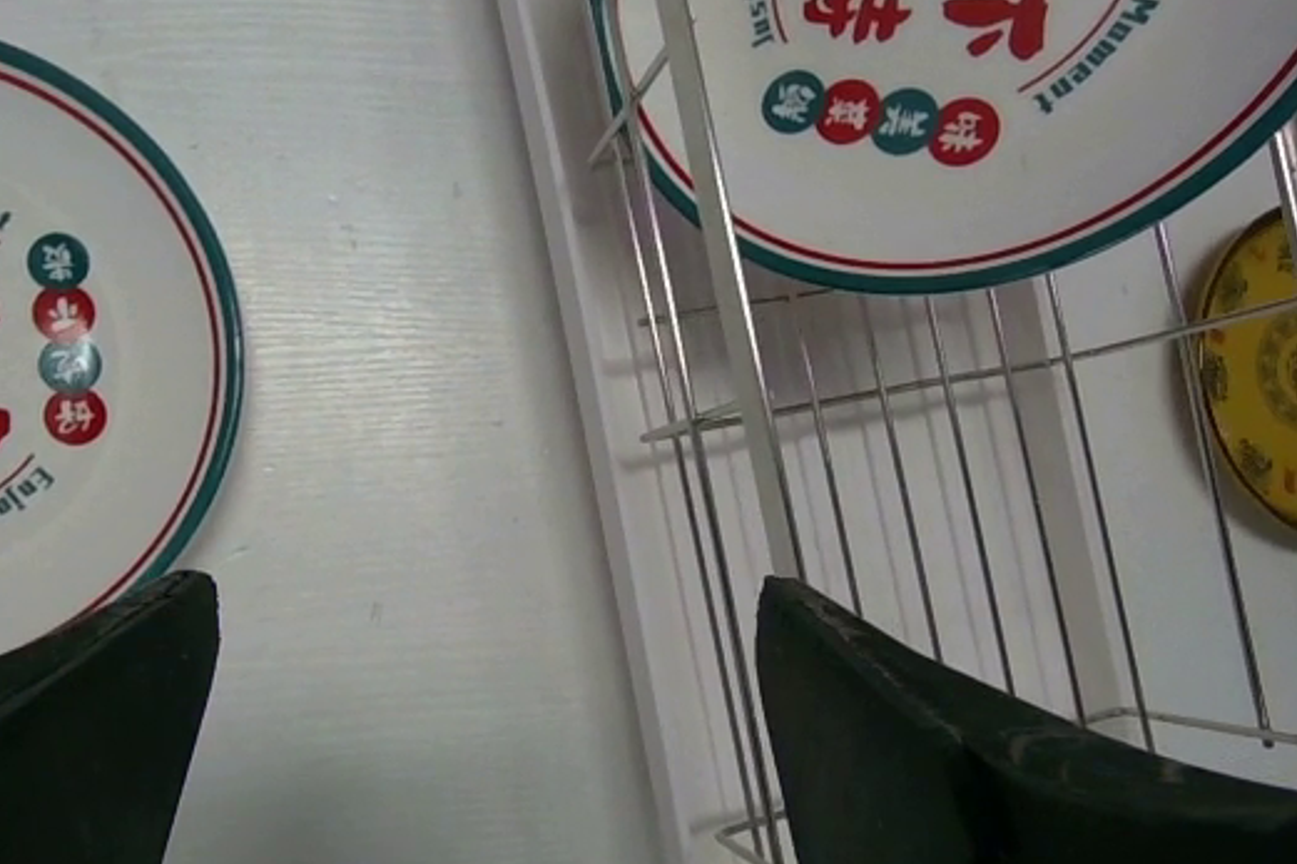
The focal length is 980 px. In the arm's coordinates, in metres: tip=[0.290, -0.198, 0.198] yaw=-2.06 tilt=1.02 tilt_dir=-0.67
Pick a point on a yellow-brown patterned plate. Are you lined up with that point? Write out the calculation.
Yellow-brown patterned plate: at (1258, 364)
Where the gripper would land if lowered straight down: (354, 595)
Error right in the image ≈ 0.388 m
Error up in the image ≈ 0.098 m
Image right, in the arm's axes = (cos(yaw), sin(yaw)) = (cos(-2.06), sin(-2.06)) = (-0.470, -0.883)
Image up, in the arm's axes = (-sin(yaw), cos(yaw)) = (0.883, -0.470)
Move = error right × image right + error up × image up = 0.388 × (-0.470, -0.883) + 0.098 × (0.883, -0.470) = (-0.096, -0.389) m
New position = tip + move = (0.290, -0.198) + (-0.096, -0.389) = (0.194, -0.587) m
Length of the move = √((-0.096)² + (-0.389)²) = 0.401 m
Lined up (within 0.02 m)? 0.401 ≥ 0.02, so no
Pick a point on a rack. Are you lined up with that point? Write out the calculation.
Rack: at (987, 466)
Where the gripper would land if lowered straight down: (354, 595)
Error right in the image ≈ 0.250 m
Error up in the image ≈ 0.049 m
Image right, in the arm's axes = (cos(yaw), sin(yaw)) = (cos(-2.06), sin(-2.06)) = (-0.470, -0.883)
Image up, in the arm's axes = (-sin(yaw), cos(yaw)) = (0.883, -0.470)
Move = error right × image right + error up × image up = 0.250 × (-0.470, -0.883) + 0.049 × (0.883, -0.470) = (-0.074, -0.244) m
New position = tip + move = (0.290, -0.198) + (-0.074, -0.244) = (0.216, -0.442) m
Length of the move = √((-0.074)² + (-0.244)²) = 0.255 m
Lined up (within 0.02 m)? 0.255 ≥ 0.02, so no
